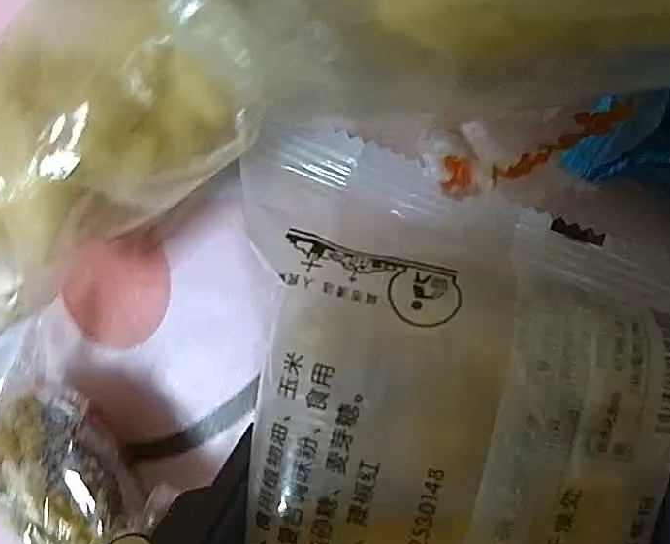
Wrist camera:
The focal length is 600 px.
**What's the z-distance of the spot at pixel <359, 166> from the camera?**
Its depth is about 102 millimetres.

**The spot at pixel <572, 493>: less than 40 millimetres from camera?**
no

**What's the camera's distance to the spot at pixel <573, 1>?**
That's 70 millimetres.

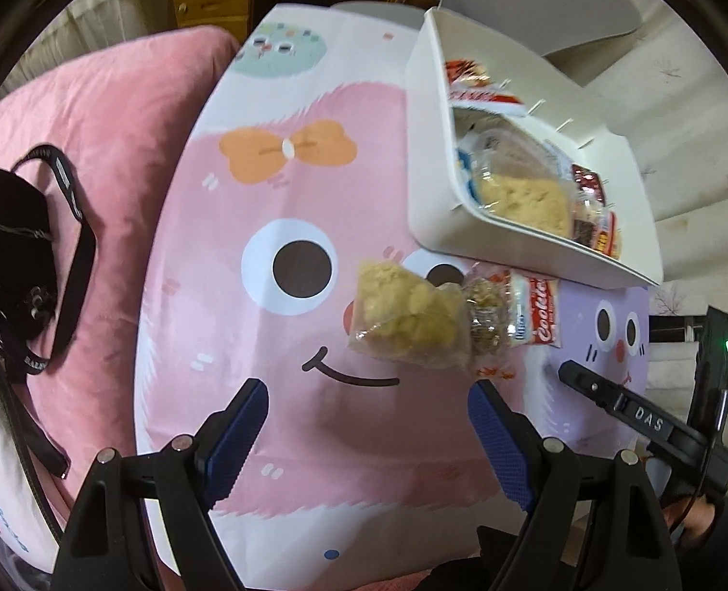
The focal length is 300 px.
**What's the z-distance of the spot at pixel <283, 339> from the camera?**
Its depth is about 190 millimetres.

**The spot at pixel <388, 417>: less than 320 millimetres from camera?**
yes

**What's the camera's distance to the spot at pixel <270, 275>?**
That's 193 millimetres.

